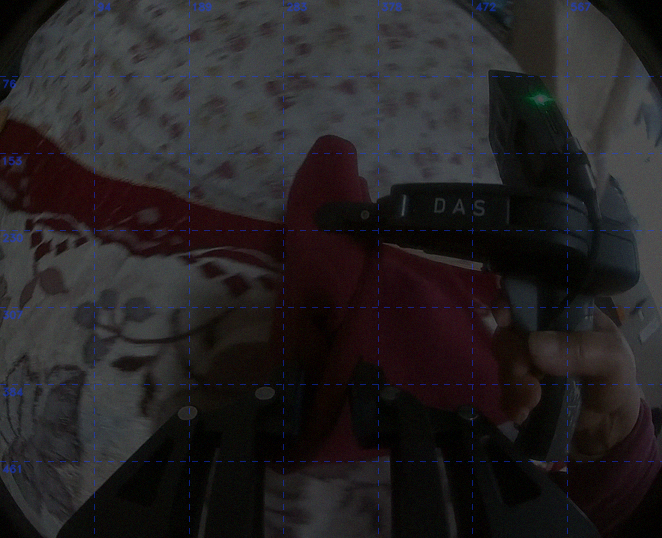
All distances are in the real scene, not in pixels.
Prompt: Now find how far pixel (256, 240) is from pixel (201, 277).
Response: 0.096 m

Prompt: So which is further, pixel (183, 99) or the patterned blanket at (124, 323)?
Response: pixel (183, 99)

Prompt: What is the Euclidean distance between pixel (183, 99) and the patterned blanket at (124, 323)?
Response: 0.289 m

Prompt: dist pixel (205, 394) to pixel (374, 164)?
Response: 0.359 m

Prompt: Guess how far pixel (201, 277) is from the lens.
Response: 0.221 m

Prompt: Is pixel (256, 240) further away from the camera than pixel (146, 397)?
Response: yep

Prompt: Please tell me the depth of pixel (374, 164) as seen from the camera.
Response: 0.352 m

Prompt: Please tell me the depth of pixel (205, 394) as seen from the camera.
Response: 0.153 m

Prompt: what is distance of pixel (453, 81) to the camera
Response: 0.315 m

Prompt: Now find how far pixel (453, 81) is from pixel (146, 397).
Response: 0.593 m

